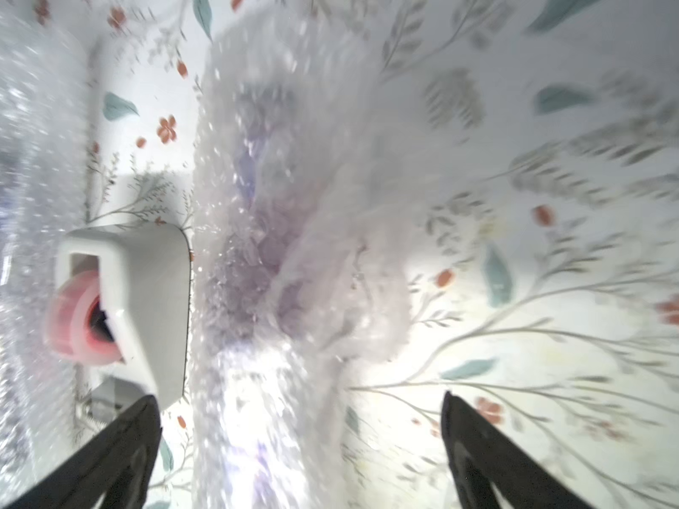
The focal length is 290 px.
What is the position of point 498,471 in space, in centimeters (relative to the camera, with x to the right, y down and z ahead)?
(3.6, 4.7, 7.2)

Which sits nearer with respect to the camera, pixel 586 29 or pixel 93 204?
pixel 586 29

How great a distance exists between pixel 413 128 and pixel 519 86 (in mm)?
47

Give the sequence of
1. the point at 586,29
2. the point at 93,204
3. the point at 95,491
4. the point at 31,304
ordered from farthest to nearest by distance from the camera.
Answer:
1. the point at 93,204
2. the point at 31,304
3. the point at 586,29
4. the point at 95,491

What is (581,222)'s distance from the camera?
14.3cm

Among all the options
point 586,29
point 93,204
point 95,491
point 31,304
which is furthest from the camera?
point 93,204

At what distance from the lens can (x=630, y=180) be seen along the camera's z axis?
0.138 m

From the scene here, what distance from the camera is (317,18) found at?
15.0 cm

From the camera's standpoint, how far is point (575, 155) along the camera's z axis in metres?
0.140

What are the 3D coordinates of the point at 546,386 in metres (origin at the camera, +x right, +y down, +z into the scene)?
(0.098, 0.059, 0.152)

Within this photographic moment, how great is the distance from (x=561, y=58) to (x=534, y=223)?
2.66 inches

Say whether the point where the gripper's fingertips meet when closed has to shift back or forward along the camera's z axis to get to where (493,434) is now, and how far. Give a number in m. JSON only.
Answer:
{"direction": "back", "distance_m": 0.019}

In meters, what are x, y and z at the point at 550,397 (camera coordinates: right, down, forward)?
(0.100, 0.064, 0.152)

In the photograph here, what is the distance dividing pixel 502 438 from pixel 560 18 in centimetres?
16.0

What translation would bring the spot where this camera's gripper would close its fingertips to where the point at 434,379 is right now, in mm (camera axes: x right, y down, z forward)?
(61, 13, 65)

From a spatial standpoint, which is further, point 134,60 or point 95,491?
point 134,60

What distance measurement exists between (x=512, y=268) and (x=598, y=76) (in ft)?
0.272

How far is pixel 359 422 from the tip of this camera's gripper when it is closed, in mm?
89

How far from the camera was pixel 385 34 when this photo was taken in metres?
0.147

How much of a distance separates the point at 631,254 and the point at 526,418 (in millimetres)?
84

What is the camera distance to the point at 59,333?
0.127 meters

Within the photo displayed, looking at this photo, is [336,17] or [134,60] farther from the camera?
[134,60]

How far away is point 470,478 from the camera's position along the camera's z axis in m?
0.086

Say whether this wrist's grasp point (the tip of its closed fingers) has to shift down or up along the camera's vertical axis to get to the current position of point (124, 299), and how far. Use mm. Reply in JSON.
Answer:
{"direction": "up", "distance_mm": 28}

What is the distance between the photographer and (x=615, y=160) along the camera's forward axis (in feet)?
0.454

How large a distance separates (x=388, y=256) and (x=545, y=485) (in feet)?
0.344

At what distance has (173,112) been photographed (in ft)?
0.555
